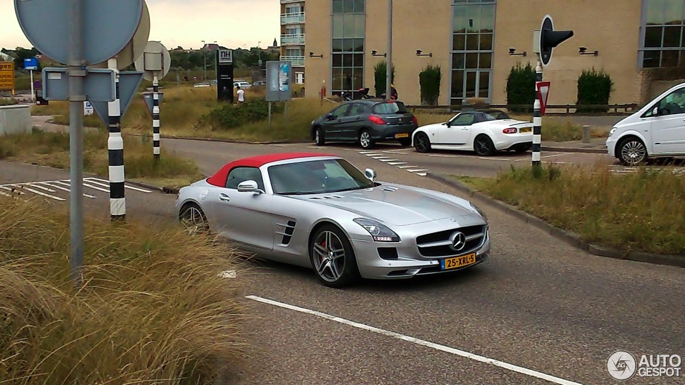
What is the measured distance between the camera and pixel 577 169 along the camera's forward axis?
40.5 feet

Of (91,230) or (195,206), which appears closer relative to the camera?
(91,230)

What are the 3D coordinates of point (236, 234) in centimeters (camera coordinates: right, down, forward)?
(-124, 49, 880)

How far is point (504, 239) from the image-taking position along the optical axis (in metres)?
10.1

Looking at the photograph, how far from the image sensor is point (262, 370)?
522 cm

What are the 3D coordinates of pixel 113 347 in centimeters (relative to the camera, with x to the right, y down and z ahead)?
(-135, 91, 443)

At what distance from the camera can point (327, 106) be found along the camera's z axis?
1261 inches

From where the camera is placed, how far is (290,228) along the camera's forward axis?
8.12m

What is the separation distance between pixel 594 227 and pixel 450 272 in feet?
8.06

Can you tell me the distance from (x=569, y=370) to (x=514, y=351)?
1.63 feet

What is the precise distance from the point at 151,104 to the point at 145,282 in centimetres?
1226

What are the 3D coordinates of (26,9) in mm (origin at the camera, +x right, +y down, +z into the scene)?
(-2082, -1204, 4957)

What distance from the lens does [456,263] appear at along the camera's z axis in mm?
7539

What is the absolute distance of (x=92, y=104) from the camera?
267 inches

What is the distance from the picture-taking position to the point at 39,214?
728 cm

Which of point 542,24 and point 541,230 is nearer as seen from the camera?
point 541,230

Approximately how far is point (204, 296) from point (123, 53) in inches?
188

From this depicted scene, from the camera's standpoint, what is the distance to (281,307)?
691 centimetres

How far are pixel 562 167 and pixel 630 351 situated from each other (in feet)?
26.2

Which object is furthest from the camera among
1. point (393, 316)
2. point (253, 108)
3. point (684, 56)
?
point (684, 56)

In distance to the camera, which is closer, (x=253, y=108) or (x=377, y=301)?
(x=377, y=301)

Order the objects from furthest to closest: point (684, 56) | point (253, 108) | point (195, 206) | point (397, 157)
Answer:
point (684, 56), point (253, 108), point (397, 157), point (195, 206)

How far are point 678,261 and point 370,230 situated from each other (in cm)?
370
